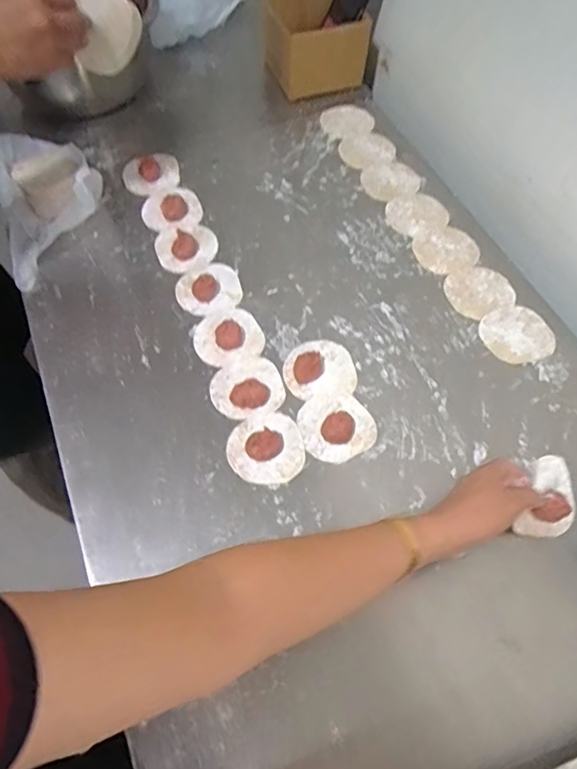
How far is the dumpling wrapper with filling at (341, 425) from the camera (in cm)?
58.8
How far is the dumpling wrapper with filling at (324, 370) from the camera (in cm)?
62.4
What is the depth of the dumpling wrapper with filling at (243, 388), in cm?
61.6
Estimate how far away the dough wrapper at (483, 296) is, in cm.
68.5
